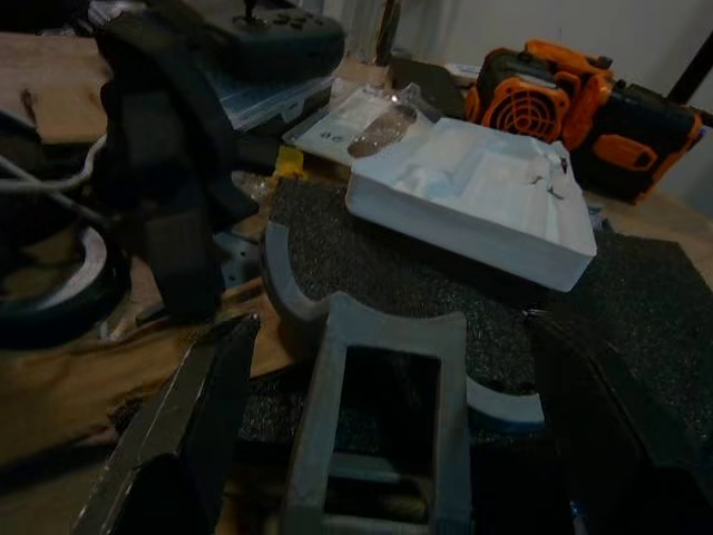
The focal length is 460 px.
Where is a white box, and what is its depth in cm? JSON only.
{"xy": [479, 200], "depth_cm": 19.9}
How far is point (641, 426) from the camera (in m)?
0.07
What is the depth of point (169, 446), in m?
0.07
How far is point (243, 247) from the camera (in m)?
0.23
